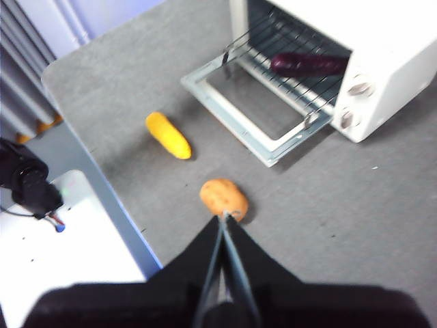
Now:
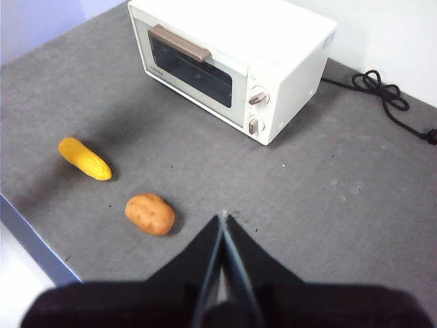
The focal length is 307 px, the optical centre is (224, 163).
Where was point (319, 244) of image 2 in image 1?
[406, 265]
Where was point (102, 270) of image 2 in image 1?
[173, 246]
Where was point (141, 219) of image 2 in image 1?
[214, 204]
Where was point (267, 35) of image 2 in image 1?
[381, 16]
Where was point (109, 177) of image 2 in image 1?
[188, 156]
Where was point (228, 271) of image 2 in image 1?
on the gripper
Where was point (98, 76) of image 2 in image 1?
[188, 51]
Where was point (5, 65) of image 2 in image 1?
[105, 34]
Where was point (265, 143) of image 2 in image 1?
[357, 140]
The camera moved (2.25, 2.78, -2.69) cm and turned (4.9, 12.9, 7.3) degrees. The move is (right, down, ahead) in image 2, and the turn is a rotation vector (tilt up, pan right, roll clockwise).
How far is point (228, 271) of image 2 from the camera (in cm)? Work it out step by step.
In image 1: it moves with the camera, so can't triangulate
Estimated depth ≈ 10.7 cm
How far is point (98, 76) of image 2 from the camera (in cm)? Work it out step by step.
In image 1: (188, 51)
Lens distortion: small
Without the rotation = (188, 51) rotated by (-4.9, -12.9, -7.3) degrees = (104, 84)
Shift in y = 84 − 76 = 8 px, too small to triangulate
Estimated depth ≈ 78.2 cm
